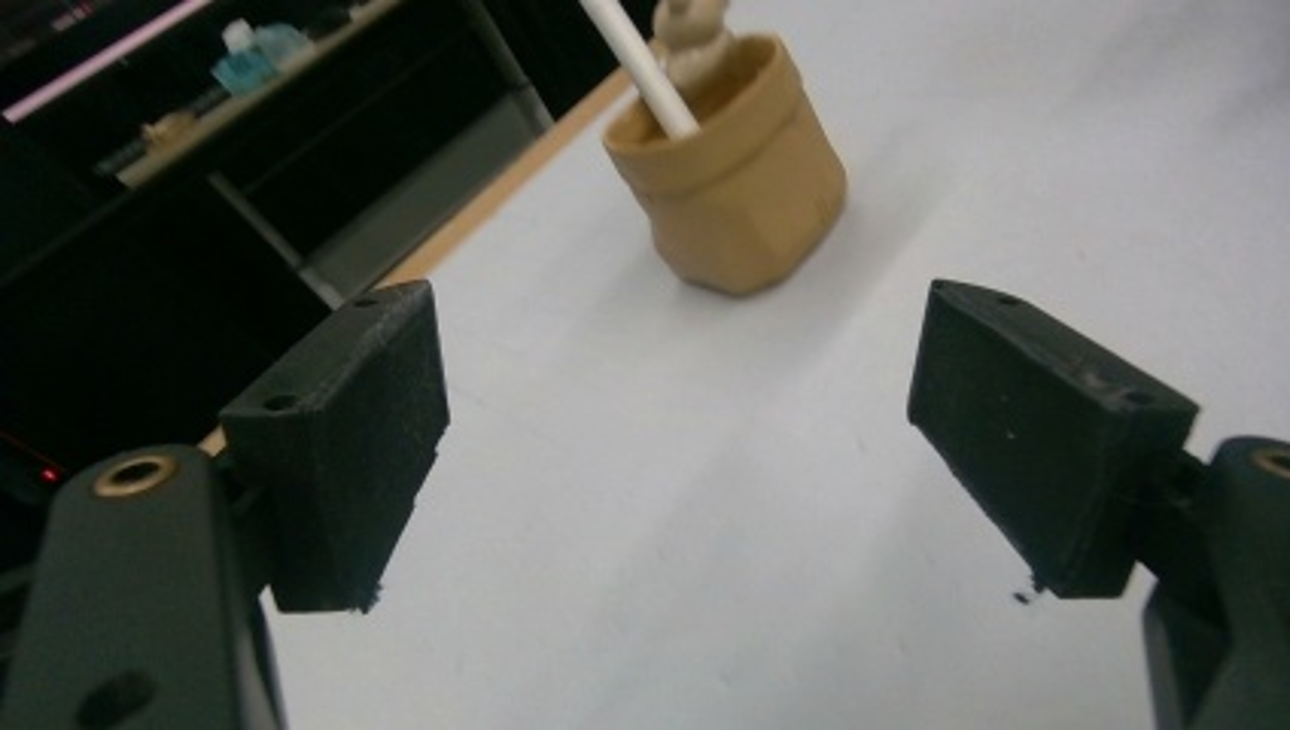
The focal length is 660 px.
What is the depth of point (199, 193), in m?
1.358
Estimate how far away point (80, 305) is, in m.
1.302
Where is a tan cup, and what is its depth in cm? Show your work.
Location: (737, 187)
Endpoints: (648, 217), (821, 128)
Apparent size = √((821 − 648)² + (217 − 128)²) = 195 px
Physical size ≈ 7.5 cm
Distance = focal length × physical size ÷ apparent size = 660 × 7.5 ÷ 195 = 25.4 cm
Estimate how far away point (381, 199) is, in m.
1.642
